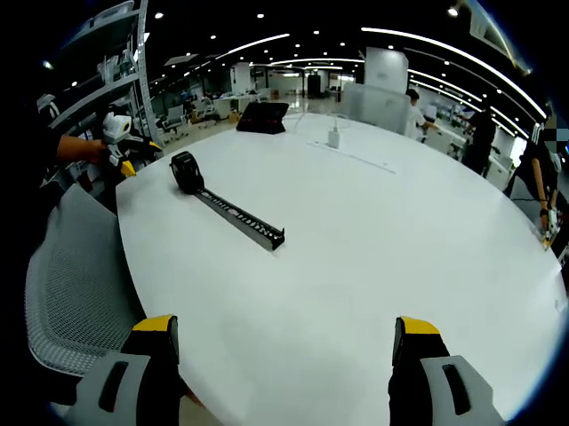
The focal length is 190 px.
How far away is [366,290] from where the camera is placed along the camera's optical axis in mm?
205

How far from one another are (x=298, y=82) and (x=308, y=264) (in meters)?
6.306

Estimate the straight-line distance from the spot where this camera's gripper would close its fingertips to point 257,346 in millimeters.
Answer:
79

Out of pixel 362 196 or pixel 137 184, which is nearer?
pixel 362 196

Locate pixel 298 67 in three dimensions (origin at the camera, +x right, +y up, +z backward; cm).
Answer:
(36.0, 496.2, -430.4)

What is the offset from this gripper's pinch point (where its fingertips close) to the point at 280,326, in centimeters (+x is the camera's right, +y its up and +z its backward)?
(-1.1, -4.4, -5.4)

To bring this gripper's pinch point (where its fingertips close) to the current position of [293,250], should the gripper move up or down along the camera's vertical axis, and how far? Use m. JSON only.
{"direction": "up", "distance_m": 0.028}

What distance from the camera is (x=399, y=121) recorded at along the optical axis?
33.72 inches

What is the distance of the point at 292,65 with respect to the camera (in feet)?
13.944

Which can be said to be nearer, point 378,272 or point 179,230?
point 378,272

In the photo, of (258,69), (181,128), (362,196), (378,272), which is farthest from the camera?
(258,69)

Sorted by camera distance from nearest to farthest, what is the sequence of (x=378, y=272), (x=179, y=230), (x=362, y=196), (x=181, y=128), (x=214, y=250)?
(x=378, y=272), (x=214, y=250), (x=179, y=230), (x=362, y=196), (x=181, y=128)

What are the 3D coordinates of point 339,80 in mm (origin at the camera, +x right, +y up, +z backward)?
(1600, 4457, -4313)

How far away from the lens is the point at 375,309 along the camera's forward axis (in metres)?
0.186

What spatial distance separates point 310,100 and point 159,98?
4297 mm

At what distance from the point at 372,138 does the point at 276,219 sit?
618 mm

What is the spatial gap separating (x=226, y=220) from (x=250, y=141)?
40.9cm

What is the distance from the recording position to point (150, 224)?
29.8 centimetres

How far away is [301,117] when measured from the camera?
0.913 meters

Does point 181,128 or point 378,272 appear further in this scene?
point 181,128

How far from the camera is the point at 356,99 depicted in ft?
3.161

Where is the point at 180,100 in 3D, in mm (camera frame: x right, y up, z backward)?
(-2938, 3493, -3762)

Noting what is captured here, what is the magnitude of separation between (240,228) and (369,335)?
0.229 metres

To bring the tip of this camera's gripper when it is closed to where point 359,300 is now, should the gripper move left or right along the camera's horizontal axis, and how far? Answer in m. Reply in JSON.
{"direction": "right", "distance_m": 0.081}

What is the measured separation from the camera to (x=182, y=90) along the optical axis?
3584 millimetres

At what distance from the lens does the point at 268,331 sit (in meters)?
0.174

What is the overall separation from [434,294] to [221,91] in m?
6.115
